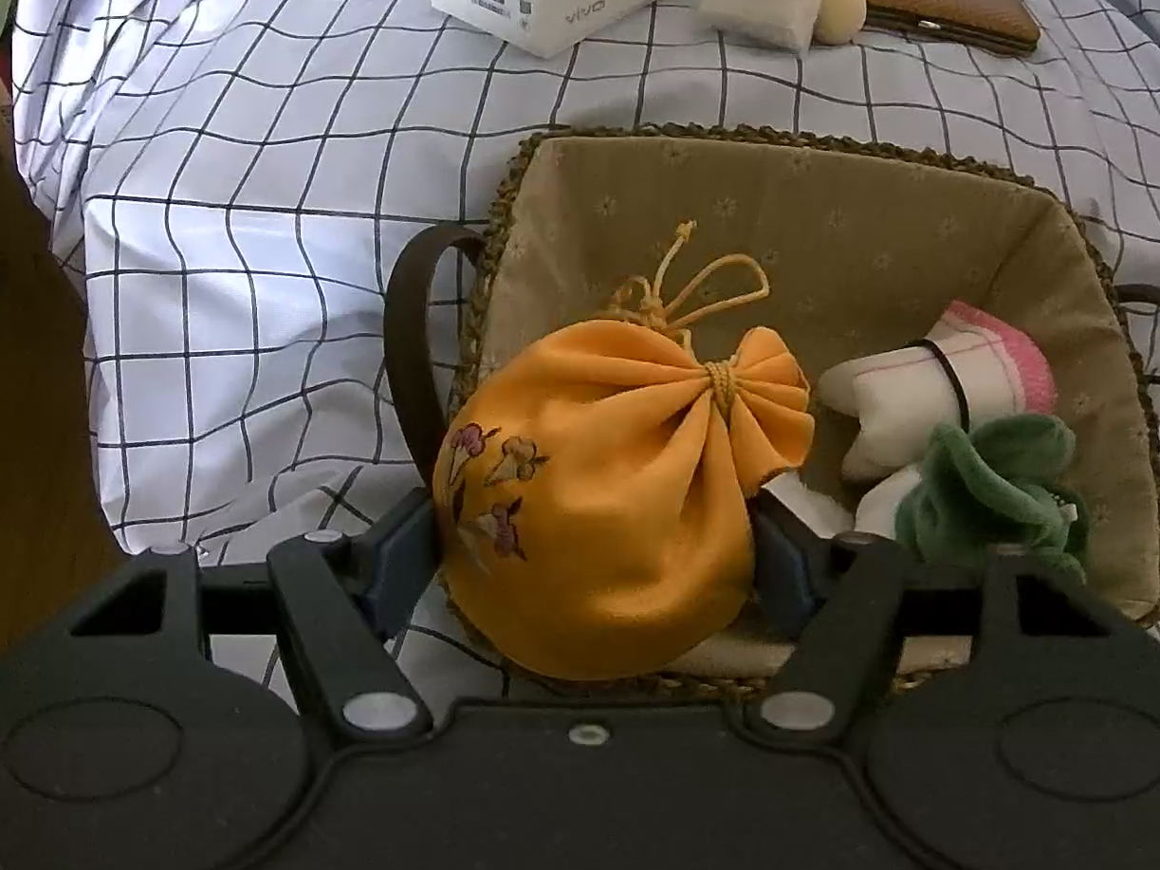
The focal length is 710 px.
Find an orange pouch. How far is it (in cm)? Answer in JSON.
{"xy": [605, 498], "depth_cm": 12.0}
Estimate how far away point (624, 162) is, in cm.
25.2
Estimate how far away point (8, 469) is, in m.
0.854
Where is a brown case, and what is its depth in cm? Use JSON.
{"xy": [947, 5], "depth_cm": 31.9}
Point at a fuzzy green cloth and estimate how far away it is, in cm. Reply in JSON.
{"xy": [999, 484], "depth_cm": 16.5}
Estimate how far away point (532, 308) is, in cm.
23.4
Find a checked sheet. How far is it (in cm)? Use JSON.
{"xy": [283, 119], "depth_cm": 29.4}
